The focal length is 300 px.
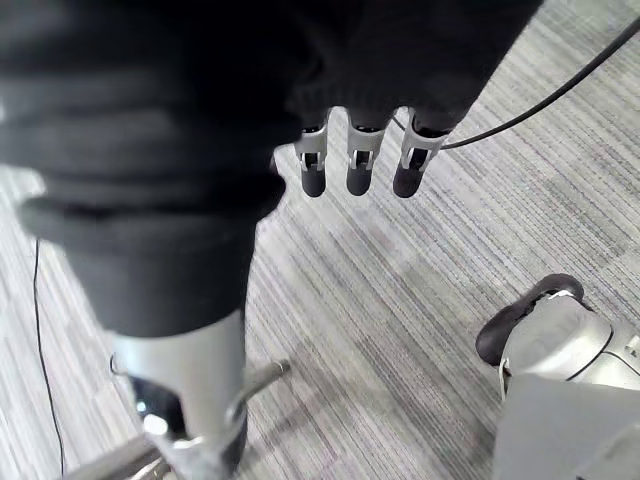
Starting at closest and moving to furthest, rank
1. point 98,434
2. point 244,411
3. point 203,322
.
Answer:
1. point 203,322
2. point 244,411
3. point 98,434

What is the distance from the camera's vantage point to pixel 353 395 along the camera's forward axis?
604 mm

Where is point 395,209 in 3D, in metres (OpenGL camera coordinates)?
(0.166, 0.083, -0.601)

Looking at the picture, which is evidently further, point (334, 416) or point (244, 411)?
point (334, 416)

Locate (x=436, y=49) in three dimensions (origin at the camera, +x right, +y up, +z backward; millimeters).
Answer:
(26, 42, -64)

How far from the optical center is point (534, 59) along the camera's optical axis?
52.5 cm

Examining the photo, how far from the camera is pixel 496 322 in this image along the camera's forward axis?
1.690 ft

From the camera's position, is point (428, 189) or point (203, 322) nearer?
point (203, 322)

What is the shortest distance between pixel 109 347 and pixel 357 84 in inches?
39.33

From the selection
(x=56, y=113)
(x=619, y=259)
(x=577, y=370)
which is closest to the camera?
(x=56, y=113)

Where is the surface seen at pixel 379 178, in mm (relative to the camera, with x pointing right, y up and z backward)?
(137, 147, -610)

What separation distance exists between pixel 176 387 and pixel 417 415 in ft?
1.993

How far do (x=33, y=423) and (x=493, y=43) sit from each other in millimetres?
1376

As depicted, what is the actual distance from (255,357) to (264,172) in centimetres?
68.1

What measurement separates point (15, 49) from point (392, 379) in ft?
2.099

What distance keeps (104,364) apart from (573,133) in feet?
3.908

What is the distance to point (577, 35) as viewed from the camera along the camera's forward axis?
1.681 ft

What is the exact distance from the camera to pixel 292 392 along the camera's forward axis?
64.5cm

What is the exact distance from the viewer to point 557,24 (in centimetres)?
52.1

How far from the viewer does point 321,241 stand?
647mm

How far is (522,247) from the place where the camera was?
20.83 inches

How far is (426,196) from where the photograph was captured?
0.583 meters

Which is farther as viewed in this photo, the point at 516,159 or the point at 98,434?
the point at 98,434
